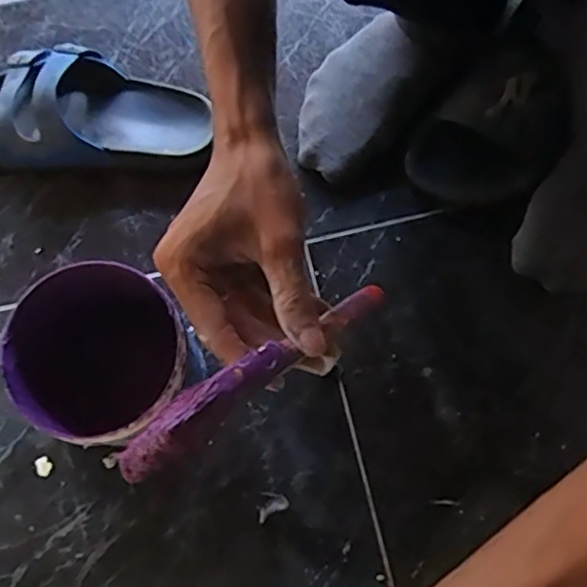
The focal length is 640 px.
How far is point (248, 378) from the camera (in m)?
0.312
